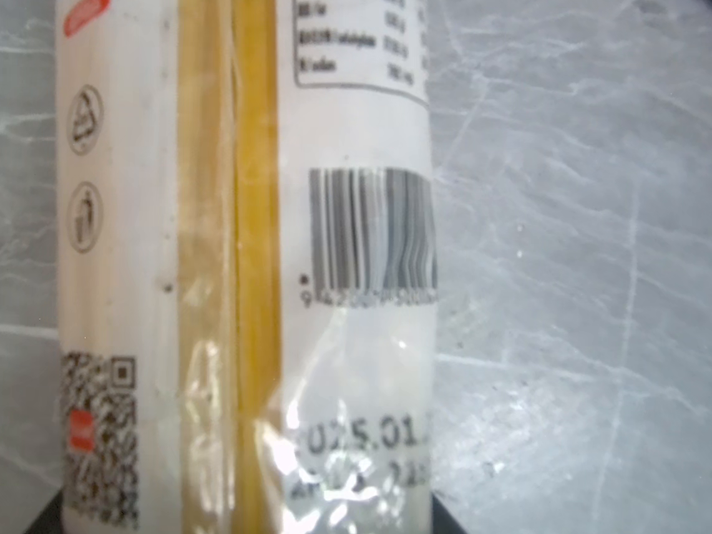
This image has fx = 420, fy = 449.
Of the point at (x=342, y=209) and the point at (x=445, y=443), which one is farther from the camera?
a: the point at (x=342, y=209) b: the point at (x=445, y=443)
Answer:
b: the point at (x=445, y=443)
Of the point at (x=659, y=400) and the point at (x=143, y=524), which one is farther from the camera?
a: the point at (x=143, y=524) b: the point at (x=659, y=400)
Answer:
b: the point at (x=659, y=400)
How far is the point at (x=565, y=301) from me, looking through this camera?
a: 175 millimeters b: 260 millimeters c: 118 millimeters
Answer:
c: 118 millimeters
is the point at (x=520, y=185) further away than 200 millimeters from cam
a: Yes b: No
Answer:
b: No
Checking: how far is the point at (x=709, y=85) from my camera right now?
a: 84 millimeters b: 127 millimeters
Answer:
b: 127 millimeters
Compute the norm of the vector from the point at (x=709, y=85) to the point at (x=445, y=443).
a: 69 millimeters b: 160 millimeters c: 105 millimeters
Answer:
c: 105 millimeters
